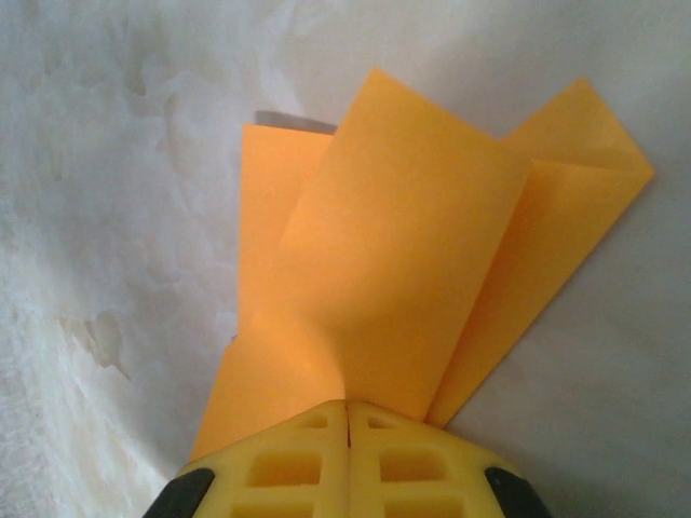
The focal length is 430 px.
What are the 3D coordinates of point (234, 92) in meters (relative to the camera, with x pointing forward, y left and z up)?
(0.103, 0.027, 0.042)

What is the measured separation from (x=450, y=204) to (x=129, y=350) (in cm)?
14.9

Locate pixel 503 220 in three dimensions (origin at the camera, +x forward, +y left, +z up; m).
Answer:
(0.065, -0.024, 0.007)

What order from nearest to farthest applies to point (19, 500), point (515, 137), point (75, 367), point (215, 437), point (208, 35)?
point (515, 137), point (208, 35), point (215, 437), point (75, 367), point (19, 500)

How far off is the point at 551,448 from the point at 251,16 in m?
0.106

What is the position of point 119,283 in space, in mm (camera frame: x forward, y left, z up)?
(163, 88, -8)

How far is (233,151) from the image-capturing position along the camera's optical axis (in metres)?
0.107

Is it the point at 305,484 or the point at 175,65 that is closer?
the point at 305,484

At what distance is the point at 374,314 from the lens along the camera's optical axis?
8.1cm

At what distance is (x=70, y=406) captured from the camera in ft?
0.754

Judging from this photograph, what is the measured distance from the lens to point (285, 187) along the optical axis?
0.304ft

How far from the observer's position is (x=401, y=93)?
0.240 ft

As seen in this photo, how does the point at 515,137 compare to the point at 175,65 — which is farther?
the point at 175,65

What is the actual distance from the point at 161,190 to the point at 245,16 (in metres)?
0.060

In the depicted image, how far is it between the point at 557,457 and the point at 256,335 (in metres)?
0.071

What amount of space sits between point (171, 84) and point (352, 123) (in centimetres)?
7.1

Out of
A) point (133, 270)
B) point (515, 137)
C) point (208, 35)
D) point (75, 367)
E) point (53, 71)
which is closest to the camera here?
point (515, 137)

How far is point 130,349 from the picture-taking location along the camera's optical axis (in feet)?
0.548

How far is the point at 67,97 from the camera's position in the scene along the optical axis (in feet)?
0.555

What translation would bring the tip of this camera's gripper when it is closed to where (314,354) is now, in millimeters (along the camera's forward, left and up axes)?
(1, 8, 15)

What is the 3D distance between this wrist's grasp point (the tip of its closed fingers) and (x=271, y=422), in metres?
0.026

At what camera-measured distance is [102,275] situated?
173 mm

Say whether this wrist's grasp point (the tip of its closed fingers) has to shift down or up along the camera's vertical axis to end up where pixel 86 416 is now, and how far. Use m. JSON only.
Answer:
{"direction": "down", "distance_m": 0.042}

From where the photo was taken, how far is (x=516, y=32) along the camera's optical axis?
0.202 feet

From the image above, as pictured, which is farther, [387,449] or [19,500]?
[19,500]

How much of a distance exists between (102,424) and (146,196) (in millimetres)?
127

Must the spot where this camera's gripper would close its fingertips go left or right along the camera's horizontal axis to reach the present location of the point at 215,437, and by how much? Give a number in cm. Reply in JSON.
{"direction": "left", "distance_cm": 4.0}
